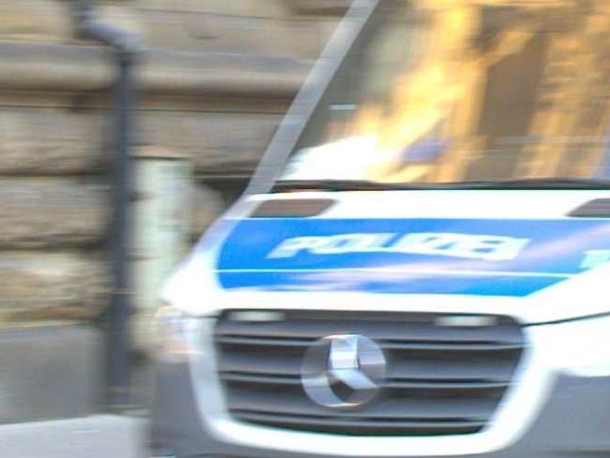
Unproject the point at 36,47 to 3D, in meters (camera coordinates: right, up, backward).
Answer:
(-1.41, 0.95, -16.73)

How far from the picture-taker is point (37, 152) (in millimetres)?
16572

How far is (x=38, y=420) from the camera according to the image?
54.5ft

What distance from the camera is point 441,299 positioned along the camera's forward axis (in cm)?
906

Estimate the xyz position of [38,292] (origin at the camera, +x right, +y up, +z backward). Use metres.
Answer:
(-1.39, -0.33, -16.58)

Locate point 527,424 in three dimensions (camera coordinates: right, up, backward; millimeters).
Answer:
(617, -537, -8882)

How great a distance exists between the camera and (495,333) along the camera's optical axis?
8947mm

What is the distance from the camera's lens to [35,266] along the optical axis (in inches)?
654

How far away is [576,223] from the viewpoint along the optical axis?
9427mm

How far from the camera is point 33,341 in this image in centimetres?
1657

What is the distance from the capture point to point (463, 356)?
8.96m

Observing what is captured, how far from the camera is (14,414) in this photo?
16.5 metres
